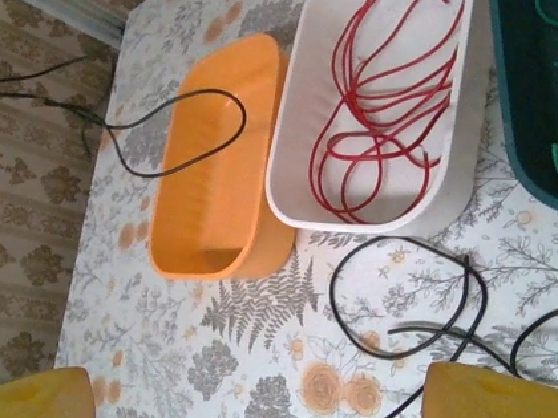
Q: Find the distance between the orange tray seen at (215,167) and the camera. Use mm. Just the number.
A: 591
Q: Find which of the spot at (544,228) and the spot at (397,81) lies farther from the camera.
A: spot at (397,81)
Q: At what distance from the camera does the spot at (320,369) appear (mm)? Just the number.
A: 429
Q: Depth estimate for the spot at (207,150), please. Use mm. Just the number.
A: 594
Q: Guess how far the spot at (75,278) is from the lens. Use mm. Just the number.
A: 782
